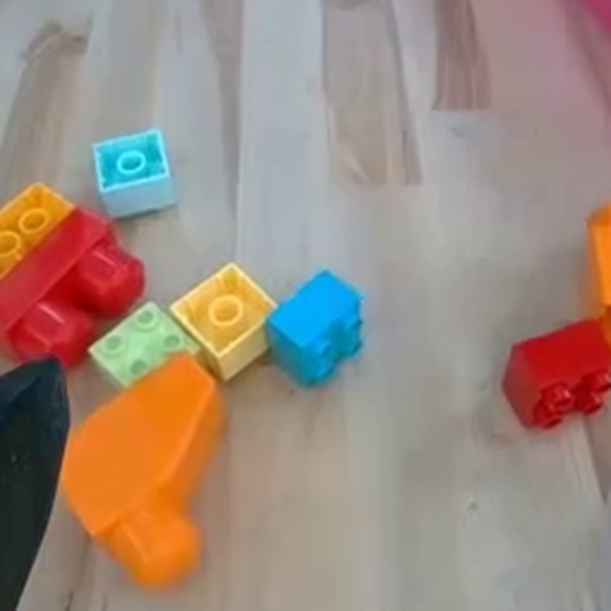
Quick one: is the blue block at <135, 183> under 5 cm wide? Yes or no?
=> yes
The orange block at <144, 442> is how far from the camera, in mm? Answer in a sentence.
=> Relative to the camera, the orange block at <144, 442> sits at a depth of 263 mm.
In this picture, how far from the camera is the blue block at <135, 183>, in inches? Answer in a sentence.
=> Seen from the camera, the blue block at <135, 183> lies at a depth of 13.8 in.
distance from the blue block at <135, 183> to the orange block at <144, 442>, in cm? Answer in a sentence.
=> Between the blue block at <135, 183> and the orange block at <144, 442>, the distance is 13.1 cm.
